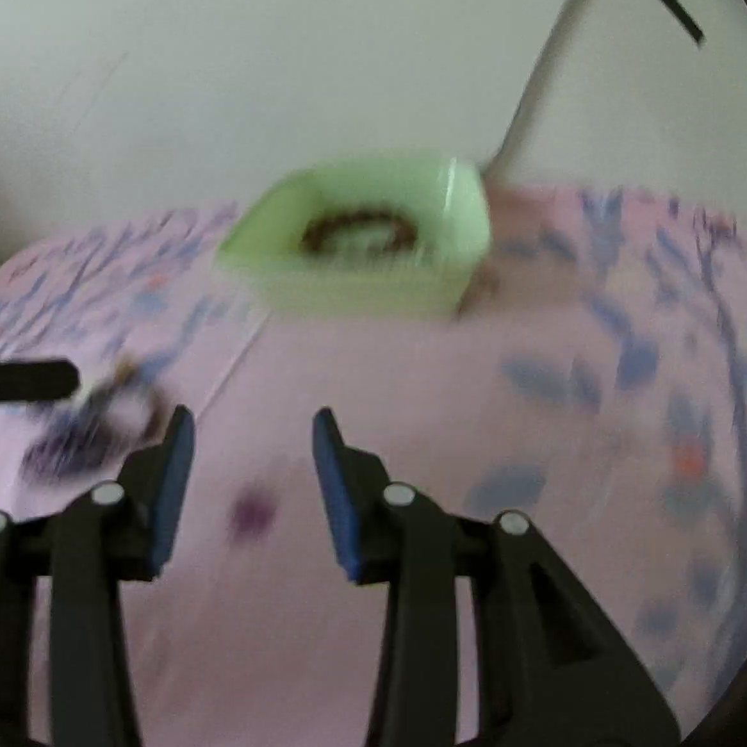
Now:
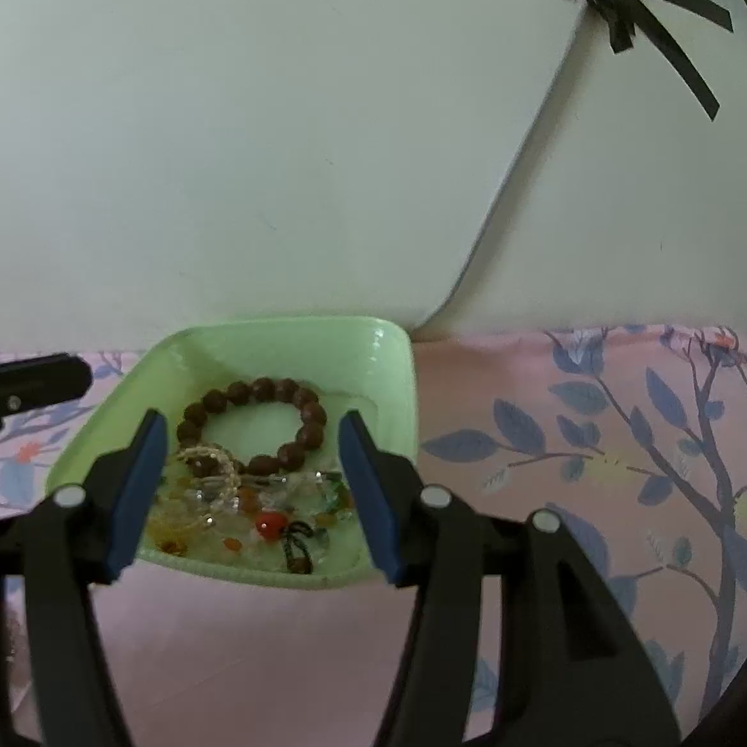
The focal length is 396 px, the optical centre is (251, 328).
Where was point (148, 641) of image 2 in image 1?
[299, 375]
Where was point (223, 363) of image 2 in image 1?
[332, 193]
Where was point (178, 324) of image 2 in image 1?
[290, 173]
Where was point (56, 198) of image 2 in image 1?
[188, 74]
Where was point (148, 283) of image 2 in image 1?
[267, 139]
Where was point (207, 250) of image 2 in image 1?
[320, 111]
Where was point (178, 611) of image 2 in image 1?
[322, 350]
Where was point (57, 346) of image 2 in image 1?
[169, 207]
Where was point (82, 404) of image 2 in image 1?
[204, 241]
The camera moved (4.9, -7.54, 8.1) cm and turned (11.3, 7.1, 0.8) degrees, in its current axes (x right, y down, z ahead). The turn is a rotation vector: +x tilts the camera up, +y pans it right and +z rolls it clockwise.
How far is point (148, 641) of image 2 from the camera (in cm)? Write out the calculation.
In image 1: (299, 375)
Lens distortion: too large to triangulate
Depth ≈ 13.7 cm
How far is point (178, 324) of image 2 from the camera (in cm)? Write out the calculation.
In image 1: (290, 173)
Lens distortion: too large to triangulate
Depth ≈ 31.8 cm
